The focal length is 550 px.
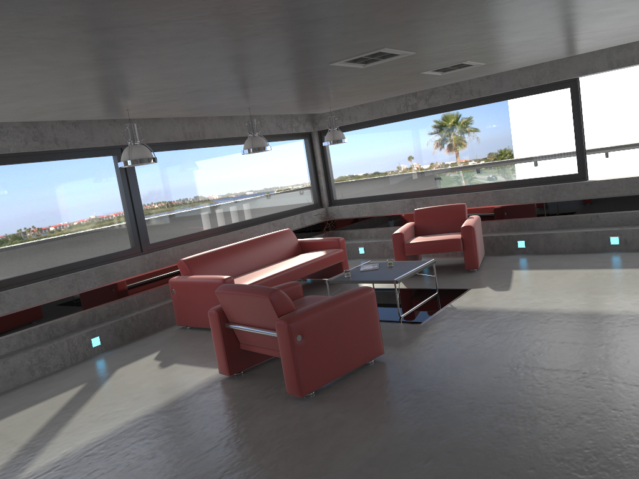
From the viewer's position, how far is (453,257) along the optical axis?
8979 mm

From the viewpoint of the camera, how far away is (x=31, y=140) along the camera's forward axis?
637 cm

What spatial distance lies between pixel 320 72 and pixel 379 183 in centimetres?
526

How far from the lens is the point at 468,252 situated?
7.68 metres

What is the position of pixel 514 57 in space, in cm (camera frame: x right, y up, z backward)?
(218, 204, -618)

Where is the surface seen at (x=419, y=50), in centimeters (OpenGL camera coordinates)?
(88, 166, -487)

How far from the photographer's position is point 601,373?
3.99 meters

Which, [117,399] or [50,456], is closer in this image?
[50,456]

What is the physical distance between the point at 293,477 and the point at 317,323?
53.1 inches

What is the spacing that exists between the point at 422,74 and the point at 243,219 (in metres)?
4.08

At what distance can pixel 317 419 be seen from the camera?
397 cm

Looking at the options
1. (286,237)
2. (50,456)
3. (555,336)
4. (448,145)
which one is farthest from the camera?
(448,145)

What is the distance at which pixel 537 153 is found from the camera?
8.55 metres

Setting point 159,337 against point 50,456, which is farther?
point 159,337

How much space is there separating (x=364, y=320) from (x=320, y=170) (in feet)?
20.9

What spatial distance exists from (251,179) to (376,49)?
5228mm

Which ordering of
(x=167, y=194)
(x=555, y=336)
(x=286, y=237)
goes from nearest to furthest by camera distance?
(x=555, y=336) < (x=167, y=194) < (x=286, y=237)

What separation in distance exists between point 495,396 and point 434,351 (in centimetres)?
107

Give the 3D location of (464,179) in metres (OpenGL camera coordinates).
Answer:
(2.44, 1.01, -9.31)

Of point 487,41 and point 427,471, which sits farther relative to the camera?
point 487,41

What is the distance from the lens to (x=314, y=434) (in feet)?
12.3

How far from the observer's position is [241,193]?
9.24m

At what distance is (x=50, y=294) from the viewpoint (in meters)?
6.47
